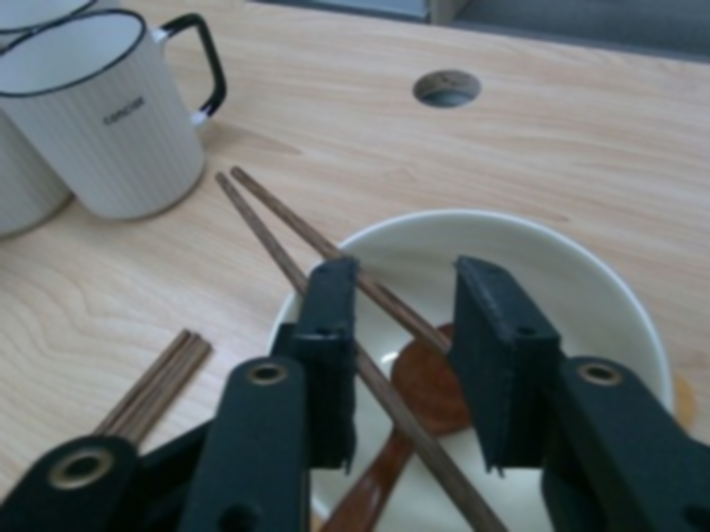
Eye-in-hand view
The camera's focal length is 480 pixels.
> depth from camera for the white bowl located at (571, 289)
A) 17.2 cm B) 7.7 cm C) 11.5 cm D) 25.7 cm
A) 17.2 cm
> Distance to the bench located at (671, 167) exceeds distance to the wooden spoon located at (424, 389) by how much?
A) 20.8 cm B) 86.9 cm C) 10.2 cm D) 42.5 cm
C) 10.2 cm
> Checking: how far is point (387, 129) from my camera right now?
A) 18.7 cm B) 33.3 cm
B) 33.3 cm
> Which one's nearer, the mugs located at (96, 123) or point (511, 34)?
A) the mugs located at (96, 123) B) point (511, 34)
A) the mugs located at (96, 123)
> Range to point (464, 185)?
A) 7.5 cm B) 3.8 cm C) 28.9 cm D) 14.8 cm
C) 28.9 cm
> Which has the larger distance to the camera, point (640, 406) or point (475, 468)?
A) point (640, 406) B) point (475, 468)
B) point (475, 468)
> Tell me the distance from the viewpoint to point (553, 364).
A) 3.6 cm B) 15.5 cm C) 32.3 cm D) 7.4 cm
D) 7.4 cm
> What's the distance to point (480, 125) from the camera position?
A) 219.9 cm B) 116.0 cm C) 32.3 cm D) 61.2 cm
C) 32.3 cm
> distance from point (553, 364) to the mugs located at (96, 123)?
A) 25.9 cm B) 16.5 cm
A) 25.9 cm
